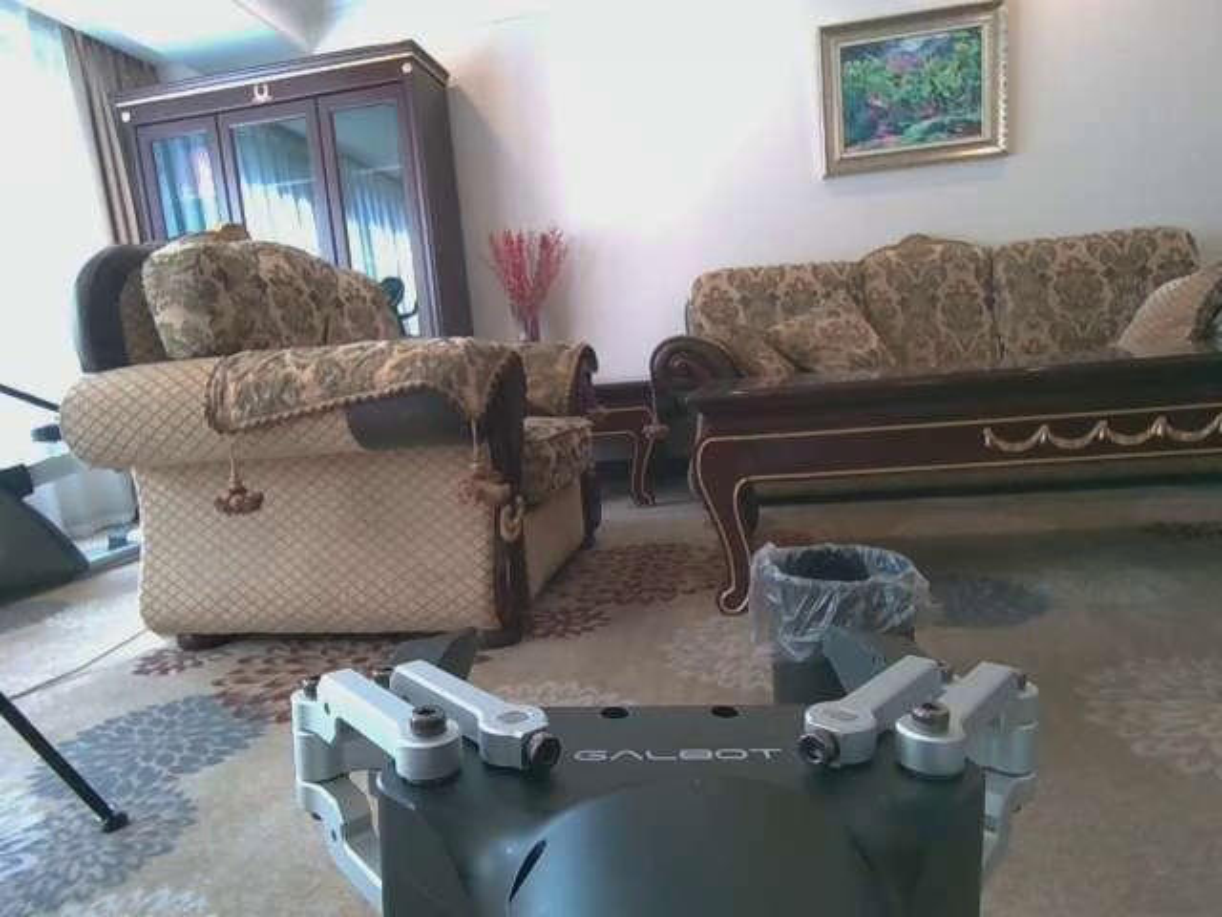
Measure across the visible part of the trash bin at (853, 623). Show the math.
Real size ≈ 23.5 cm
Endpoints: (753, 623), (915, 623)
Size in pixels = 915 - 753 = 162 px
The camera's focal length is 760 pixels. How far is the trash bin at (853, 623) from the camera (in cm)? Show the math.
Distance from the camera = focal length · real size / size in pixels = 760 · 23.5 / 162 = 110.2 cm
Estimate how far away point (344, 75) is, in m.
3.413
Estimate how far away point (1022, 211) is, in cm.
342.9
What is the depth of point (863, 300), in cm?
333.1
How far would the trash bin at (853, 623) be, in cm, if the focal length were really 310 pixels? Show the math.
Distance from the camera = focal length · real size / size in pixels = 310 · 23.5 / 162 = 45.0 cm
